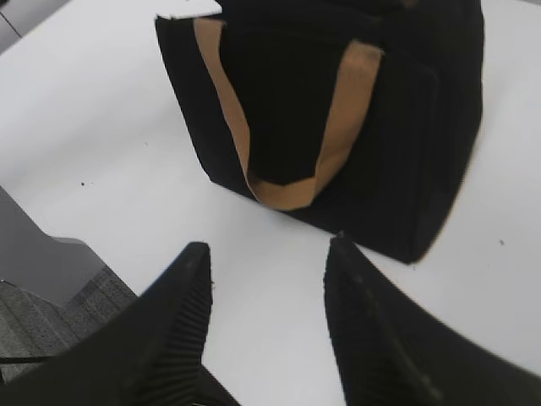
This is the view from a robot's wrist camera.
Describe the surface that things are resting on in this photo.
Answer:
Things are resting on a smooth, plain white surface.
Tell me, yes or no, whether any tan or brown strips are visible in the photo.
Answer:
Yes, there are.
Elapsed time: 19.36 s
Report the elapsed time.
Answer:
19.36 s
How far does the spot at pixel 166,24 lie from the point of view of this shot in cm?
Answer:
approximately 35.2 cm
Please estimate how far the bag @ 338,85 lies from the spot at pixel 252,205. [cm]
Answer:
approximately 20.9 cm
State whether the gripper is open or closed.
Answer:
It is open.
